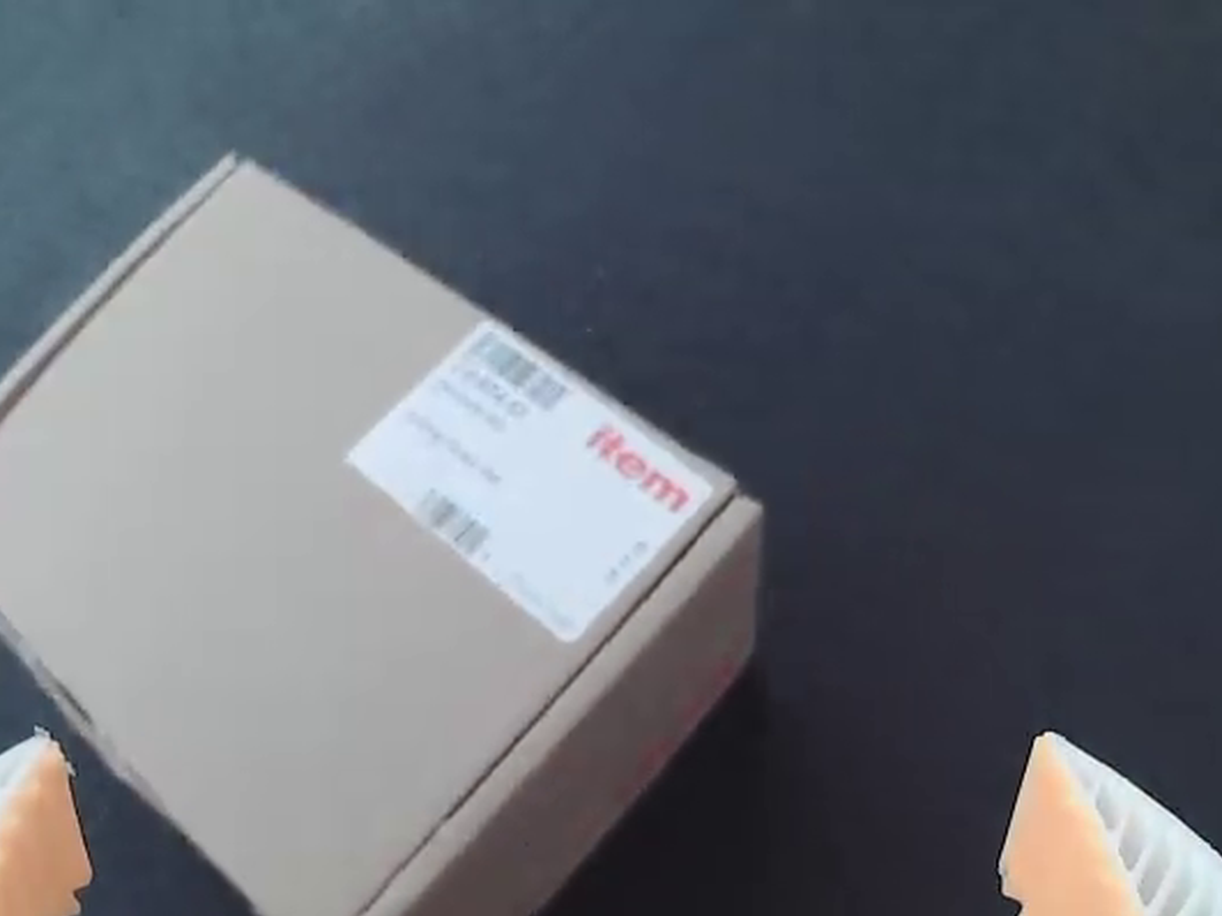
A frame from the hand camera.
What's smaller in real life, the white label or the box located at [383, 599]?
the white label
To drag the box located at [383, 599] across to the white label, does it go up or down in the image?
up
